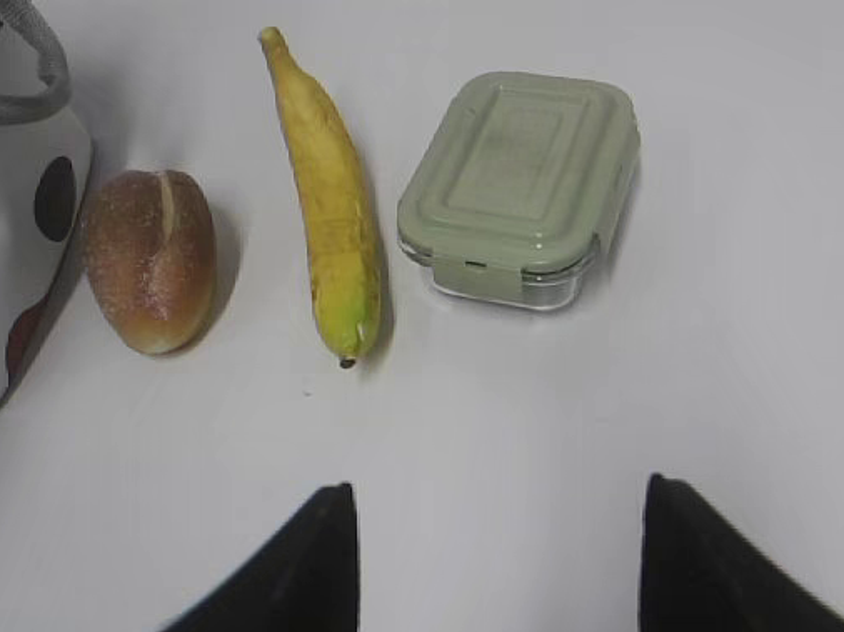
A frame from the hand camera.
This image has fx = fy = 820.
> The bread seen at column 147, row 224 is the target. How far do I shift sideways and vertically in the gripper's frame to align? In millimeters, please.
left by 173 millimeters; down by 33 millimeters
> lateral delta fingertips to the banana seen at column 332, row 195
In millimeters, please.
left by 86 millimeters
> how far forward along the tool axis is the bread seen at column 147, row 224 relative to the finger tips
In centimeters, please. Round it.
32 centimeters
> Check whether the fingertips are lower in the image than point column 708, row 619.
no
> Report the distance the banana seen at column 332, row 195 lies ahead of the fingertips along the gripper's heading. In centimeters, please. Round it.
36 centimeters
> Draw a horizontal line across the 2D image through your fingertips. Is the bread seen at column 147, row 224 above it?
yes
